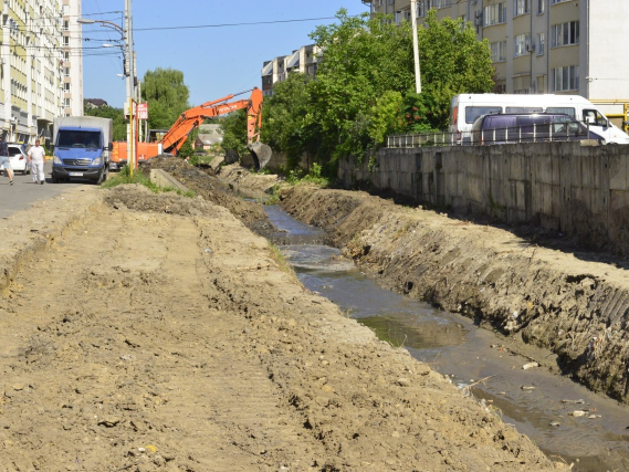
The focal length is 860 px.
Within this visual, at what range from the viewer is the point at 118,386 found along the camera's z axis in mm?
7374

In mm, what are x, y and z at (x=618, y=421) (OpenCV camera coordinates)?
(3392, 2072, 9612)

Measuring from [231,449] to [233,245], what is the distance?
12985mm

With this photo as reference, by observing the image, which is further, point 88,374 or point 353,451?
point 88,374

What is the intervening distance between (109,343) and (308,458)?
143 inches

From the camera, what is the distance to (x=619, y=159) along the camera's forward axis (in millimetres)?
15011

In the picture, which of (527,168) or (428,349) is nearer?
(428,349)

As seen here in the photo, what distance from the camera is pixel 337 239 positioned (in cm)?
2797

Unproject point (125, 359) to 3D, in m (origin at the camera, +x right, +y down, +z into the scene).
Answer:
(-1.84, 1.20, 8.37)

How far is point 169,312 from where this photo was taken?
11155 mm

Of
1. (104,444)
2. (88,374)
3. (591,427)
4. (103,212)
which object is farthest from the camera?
(103,212)

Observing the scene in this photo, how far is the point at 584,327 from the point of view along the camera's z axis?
468 inches

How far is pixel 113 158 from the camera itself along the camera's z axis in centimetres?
5412

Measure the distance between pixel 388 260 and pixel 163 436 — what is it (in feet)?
51.6

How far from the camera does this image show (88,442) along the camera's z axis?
19.8 feet

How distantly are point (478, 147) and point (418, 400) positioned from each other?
16.8 meters

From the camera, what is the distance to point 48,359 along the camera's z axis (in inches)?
322

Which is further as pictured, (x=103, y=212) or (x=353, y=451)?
(x=103, y=212)

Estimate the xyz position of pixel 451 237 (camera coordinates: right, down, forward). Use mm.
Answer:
(3102, 25, 19486)

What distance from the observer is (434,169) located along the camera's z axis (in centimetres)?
2763

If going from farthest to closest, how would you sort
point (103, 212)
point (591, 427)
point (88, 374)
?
point (103, 212)
point (591, 427)
point (88, 374)

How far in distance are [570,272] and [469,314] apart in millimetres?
2546

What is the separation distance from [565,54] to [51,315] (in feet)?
111
